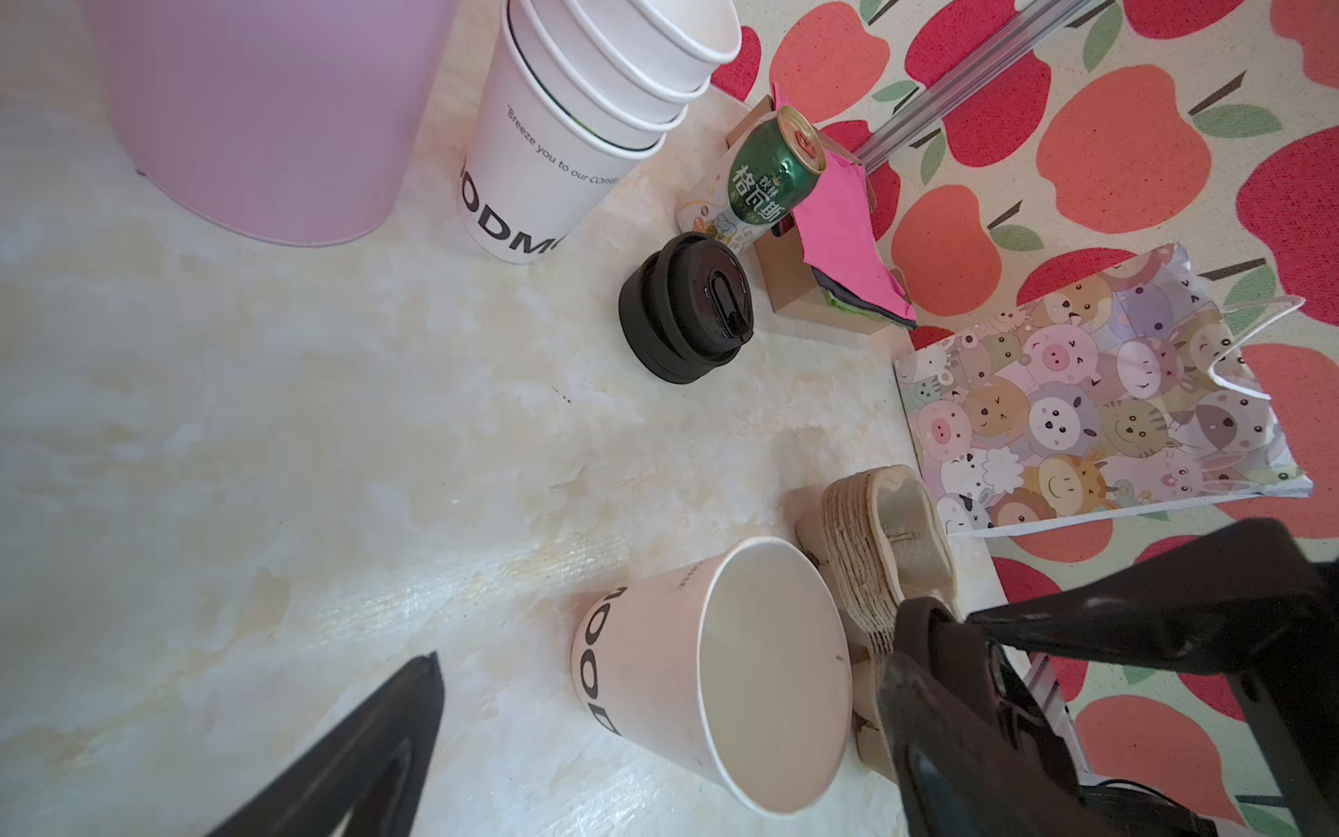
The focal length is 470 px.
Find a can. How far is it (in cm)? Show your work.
Pixel: (760, 181)
Endpoints: (725, 155), (782, 217)
Span in pixels = √((782 − 725)² + (217 − 155)²) = 84 px
True span ≈ 6.2 cm
Depth = focal length × true span ÷ span in pixels = 470 × 6.2 ÷ 84 = 34.7 cm
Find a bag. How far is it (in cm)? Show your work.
Pixel: (1090, 408)
Endpoints: (1092, 277), (1123, 515)
Span in pixels = √((1123 − 1092)² + (515 − 277)²) = 240 px
True span ≈ 21.7 cm
Depth = focal length × true span ÷ span in pixels = 470 × 21.7 ÷ 240 = 42.5 cm
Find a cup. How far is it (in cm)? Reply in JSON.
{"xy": [685, 643], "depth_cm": 16.3}
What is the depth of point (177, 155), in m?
0.178
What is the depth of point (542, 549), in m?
0.249
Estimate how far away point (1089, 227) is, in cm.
59.0
